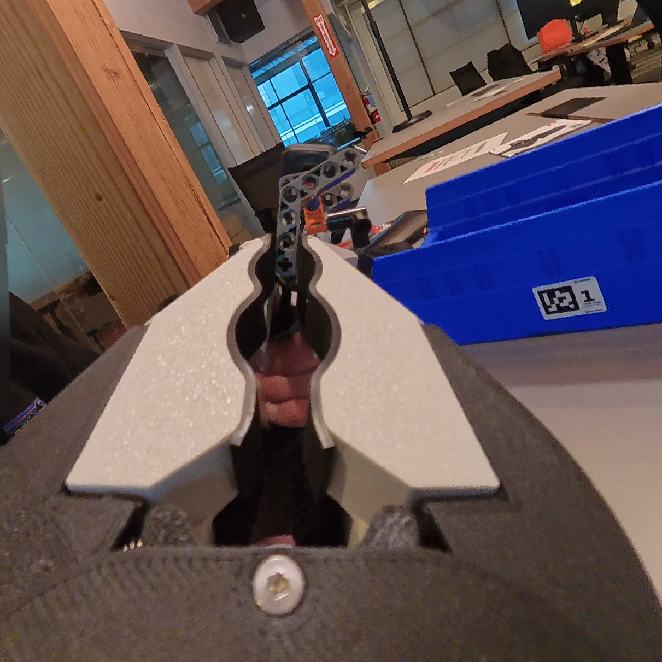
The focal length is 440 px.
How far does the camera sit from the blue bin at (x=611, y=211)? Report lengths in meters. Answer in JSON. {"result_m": 0.290}
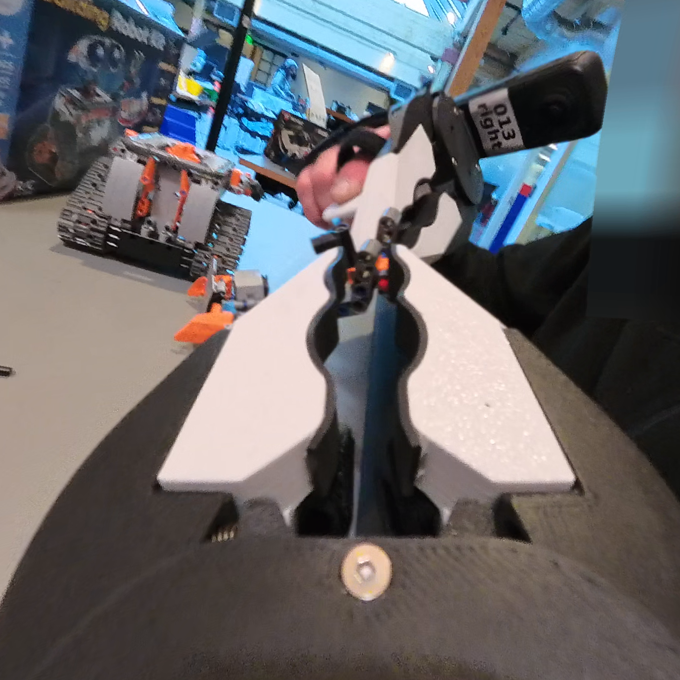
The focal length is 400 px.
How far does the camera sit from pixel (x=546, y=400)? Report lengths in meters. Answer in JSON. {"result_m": 0.075}
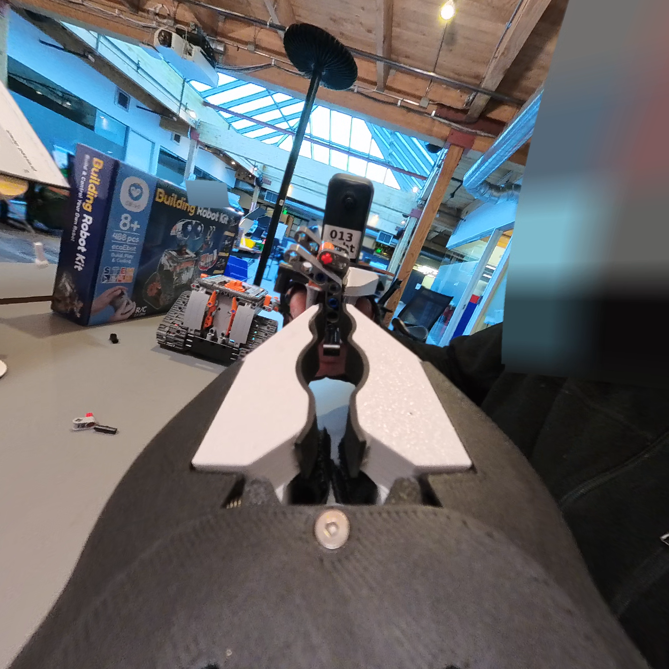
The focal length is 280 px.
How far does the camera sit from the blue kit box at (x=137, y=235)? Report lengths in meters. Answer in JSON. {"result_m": 0.405}
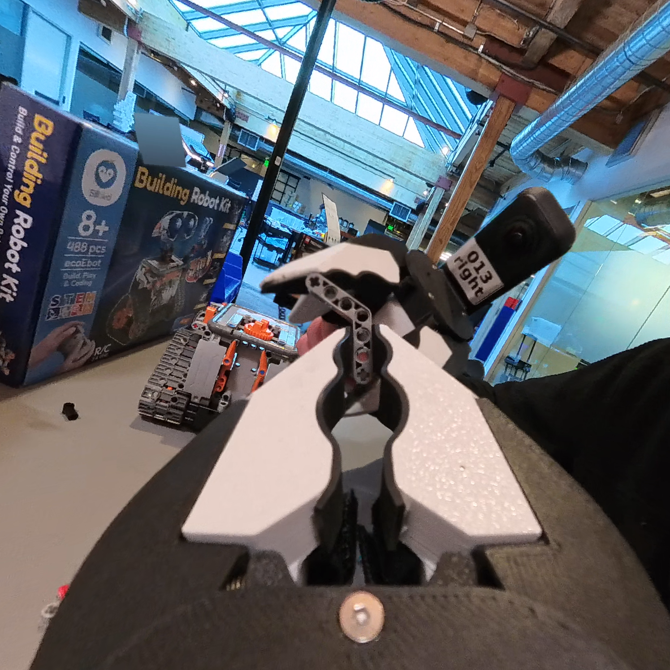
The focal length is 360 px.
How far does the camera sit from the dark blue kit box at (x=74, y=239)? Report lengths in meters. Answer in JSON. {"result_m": 0.319}
